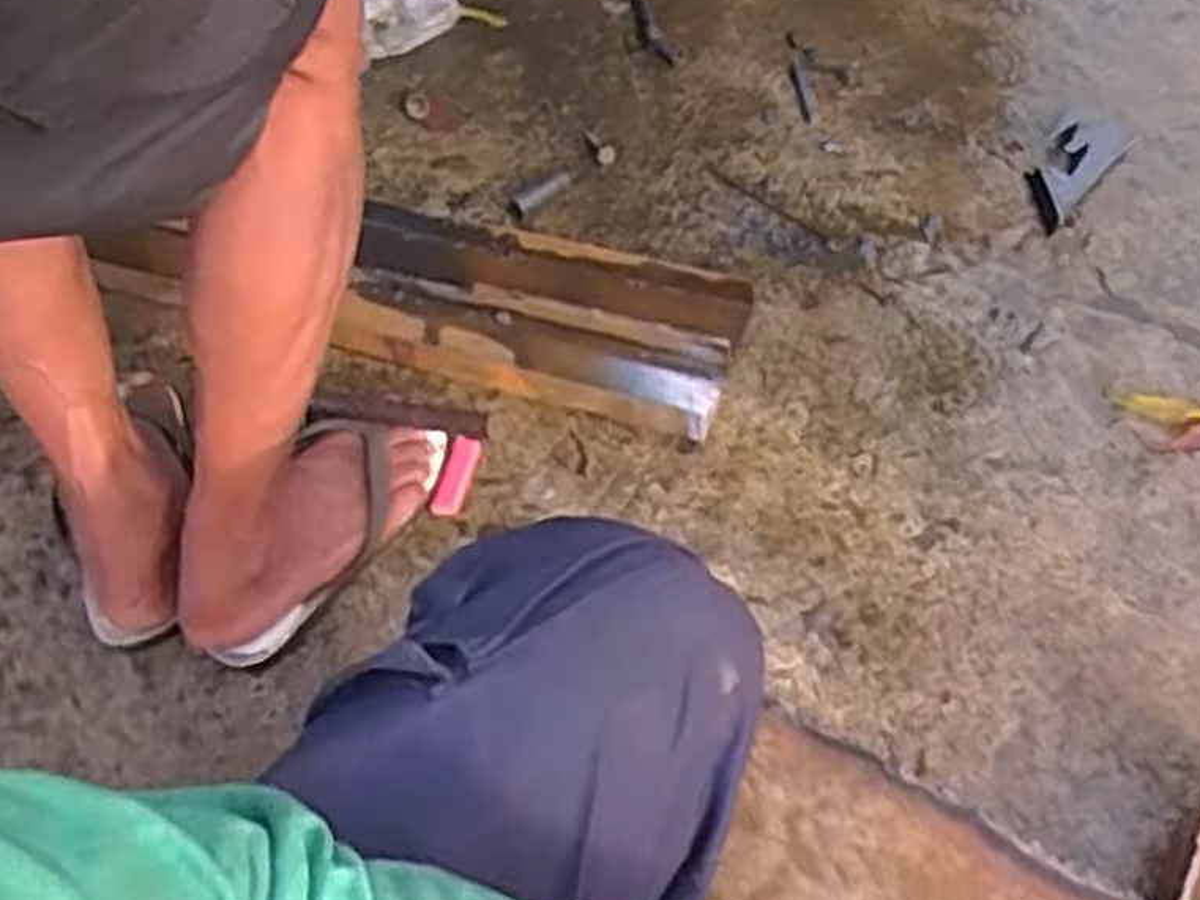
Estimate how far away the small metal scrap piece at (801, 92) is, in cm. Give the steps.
Endpoints: (794, 60), (815, 124)
Physical span ≈ 7.3 cm
Apparent span = √((815 − 794)² + (124 − 60)²) = 67 px
Focal length ≈ 1180 px
Distance from the camera = focal length × physical span ÷ apparent span = 1180 × 7.3 ÷ 67 = 128.6 cm
